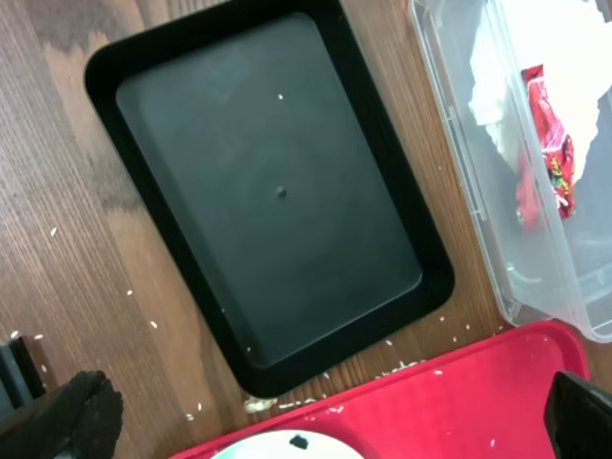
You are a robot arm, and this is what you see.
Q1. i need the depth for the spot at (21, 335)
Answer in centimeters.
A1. about 33.3 centimetres

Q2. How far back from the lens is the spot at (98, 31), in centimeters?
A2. about 33.2 centimetres

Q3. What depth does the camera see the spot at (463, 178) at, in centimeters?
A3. about 38.7 centimetres

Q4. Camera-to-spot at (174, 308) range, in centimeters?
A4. about 35.0 centimetres

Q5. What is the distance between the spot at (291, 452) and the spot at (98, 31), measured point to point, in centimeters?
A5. about 35.6 centimetres

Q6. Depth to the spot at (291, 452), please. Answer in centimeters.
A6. about 36.4 centimetres

